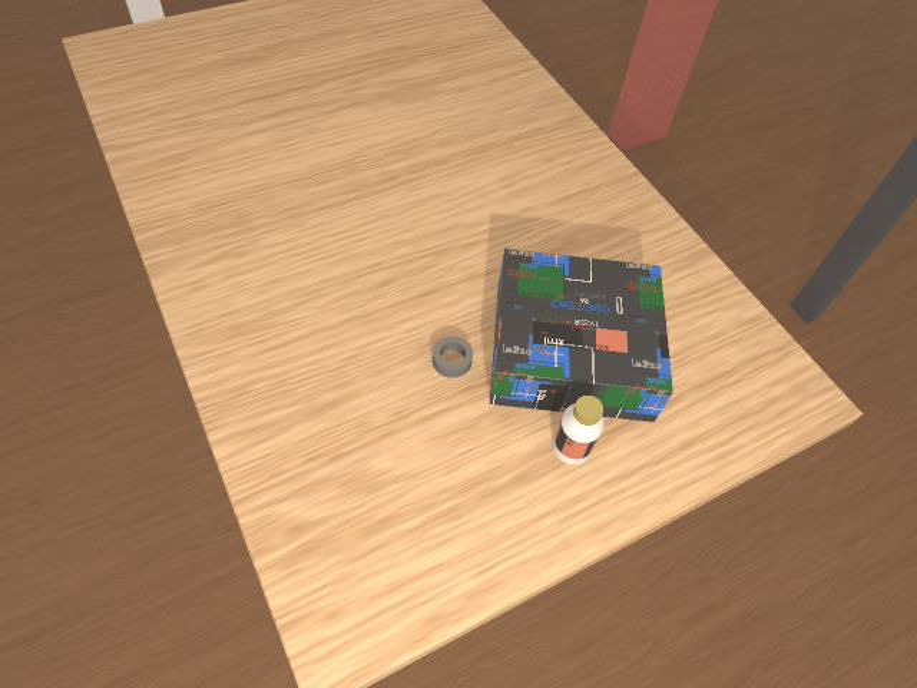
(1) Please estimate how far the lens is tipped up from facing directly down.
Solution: approx. 35 degrees
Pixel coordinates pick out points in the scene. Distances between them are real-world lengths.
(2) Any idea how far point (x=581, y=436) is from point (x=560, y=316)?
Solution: approx. 15.7 cm
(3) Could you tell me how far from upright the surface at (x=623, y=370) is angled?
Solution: approx. 90 degrees
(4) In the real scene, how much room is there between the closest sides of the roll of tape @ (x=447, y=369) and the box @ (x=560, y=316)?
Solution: approx. 2.6 cm
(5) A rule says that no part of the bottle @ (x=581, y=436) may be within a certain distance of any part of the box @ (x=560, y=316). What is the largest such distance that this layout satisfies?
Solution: approx. 2.2 cm
